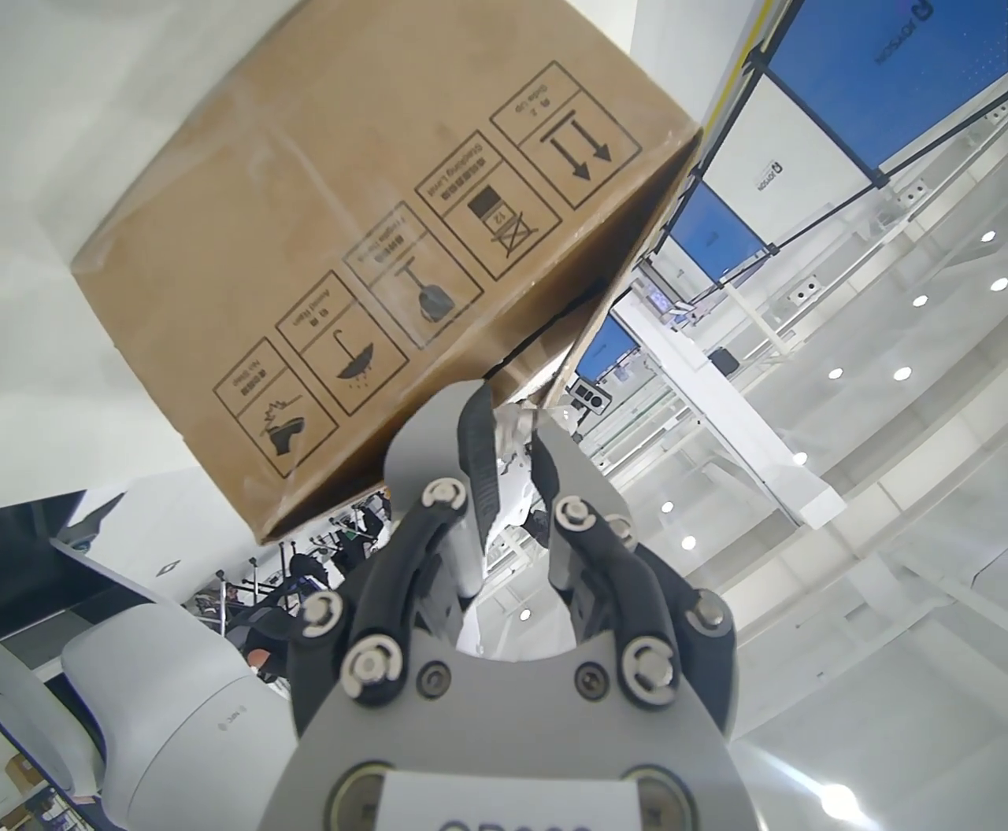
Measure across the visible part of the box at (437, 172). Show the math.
Actual span ≈ 23.4 cm
Endpoints: (179, 430), (588, 22)
Span in the image = √((588 - 179)² + (430 - 22)²) = 578 px
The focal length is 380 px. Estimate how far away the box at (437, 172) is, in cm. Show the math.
Distance = focal length × actual span / span in the image = 380 × 23.4 / 578 = 15.4 cm
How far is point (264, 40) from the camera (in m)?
0.147
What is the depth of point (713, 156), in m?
2.947
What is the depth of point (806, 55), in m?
1.806
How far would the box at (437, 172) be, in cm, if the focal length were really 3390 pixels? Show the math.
Distance = focal length × actual span / span in the image = 3390 × 23.4 / 578 = 137.2 cm
